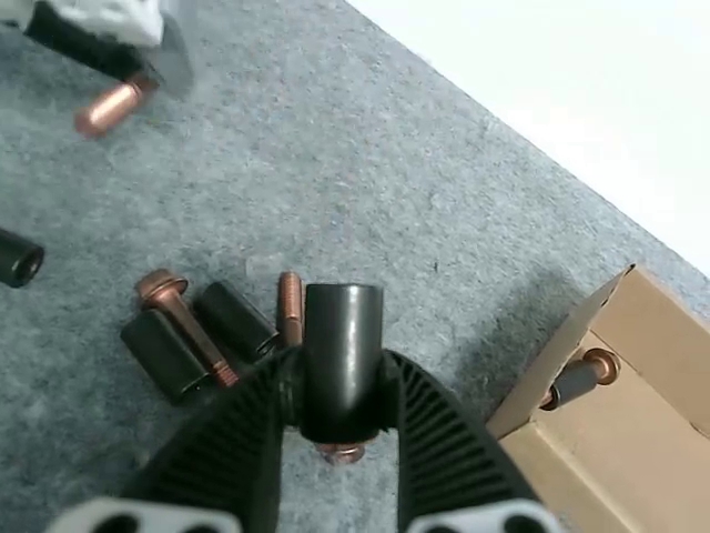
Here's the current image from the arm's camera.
**Question:** Which is at less depth: the spot at (x=183, y=231) or the black sleeve at (x=343, y=344)?
**Answer:** That would be the black sleeve at (x=343, y=344).

**Question:** What's the length of the vector from the black sleeve at (x=343, y=344) to the spot at (x=259, y=154)?
**Answer:** 18.8 cm or so.

**Question:** farther from camera: the spot at (x=418, y=150) than the spot at (x=615, y=193)?
**Answer:** no

